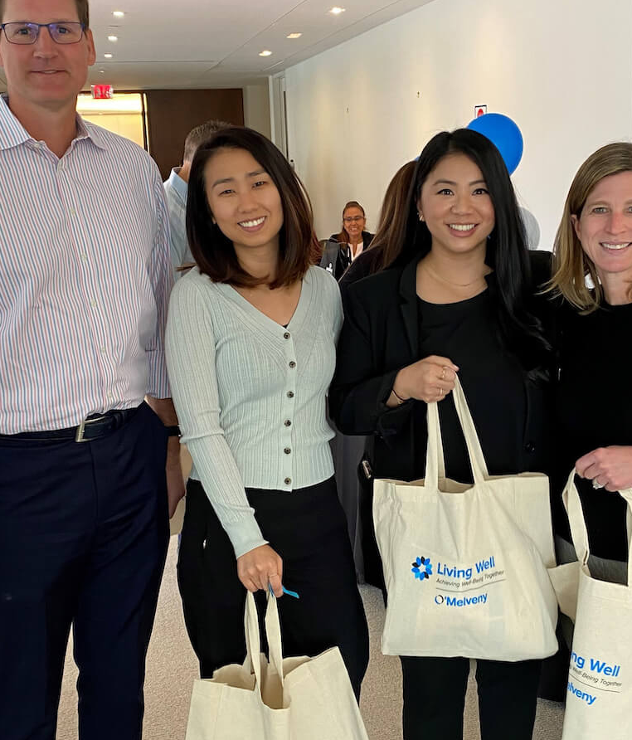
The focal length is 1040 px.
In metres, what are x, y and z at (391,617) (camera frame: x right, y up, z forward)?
(0.15, -0.49, 2.02)

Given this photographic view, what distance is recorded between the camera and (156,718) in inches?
127

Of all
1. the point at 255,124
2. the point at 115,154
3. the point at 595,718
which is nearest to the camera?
the point at 595,718

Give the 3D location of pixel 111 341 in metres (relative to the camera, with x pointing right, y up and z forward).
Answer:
(-0.40, 0.05, 2.08)

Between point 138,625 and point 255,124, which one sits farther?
point 255,124

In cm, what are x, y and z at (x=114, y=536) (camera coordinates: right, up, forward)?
(-42, -34, 215)

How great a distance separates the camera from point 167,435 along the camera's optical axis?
2.29 metres

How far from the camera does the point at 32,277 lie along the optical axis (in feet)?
6.58

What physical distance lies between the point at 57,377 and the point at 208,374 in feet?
0.96

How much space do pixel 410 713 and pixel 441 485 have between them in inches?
21.7

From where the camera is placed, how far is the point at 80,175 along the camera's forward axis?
2128mm

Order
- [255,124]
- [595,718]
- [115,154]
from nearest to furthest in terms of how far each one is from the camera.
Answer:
[595,718], [115,154], [255,124]

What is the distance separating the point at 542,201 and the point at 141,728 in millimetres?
4896

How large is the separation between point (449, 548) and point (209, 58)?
11.5 meters

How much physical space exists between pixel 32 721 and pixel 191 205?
3.54 ft

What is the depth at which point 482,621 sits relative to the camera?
198cm

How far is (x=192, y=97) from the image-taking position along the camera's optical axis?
18.3 meters

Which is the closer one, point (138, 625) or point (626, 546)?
point (626, 546)

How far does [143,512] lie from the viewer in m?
2.18

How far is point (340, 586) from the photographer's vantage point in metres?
2.11

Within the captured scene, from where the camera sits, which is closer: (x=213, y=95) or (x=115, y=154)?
(x=115, y=154)

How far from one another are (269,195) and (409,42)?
25.3 ft

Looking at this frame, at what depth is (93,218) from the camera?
2.11m
